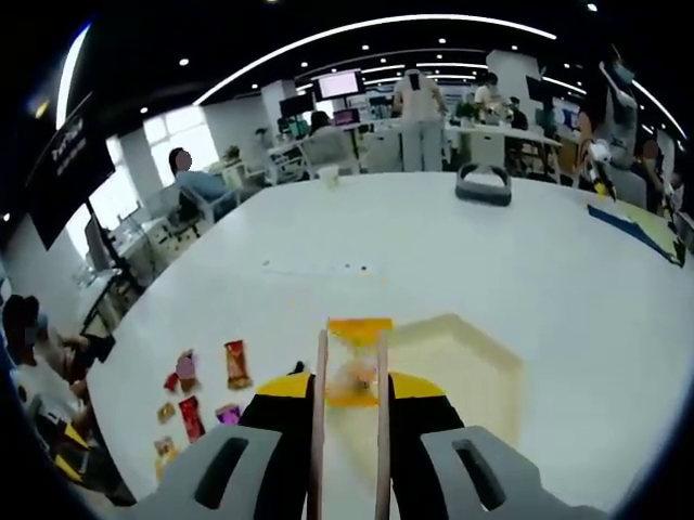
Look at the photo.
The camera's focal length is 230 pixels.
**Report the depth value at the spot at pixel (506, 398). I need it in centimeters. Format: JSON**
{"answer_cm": 17.5}

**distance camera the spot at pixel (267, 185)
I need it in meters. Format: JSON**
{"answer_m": 2.338}

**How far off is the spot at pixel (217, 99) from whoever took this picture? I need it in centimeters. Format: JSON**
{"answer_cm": 361.5}

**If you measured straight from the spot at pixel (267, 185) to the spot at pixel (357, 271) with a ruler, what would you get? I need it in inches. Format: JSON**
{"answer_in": 92.0}

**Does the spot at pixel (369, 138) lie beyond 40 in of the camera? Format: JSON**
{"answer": true}

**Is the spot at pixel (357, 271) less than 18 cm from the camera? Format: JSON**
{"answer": false}

